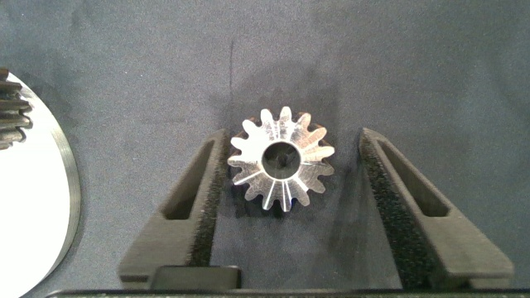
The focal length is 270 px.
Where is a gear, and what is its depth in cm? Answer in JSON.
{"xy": [282, 165], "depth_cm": 11.3}
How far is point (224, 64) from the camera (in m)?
0.124
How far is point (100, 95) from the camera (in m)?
0.128
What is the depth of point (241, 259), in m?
0.139
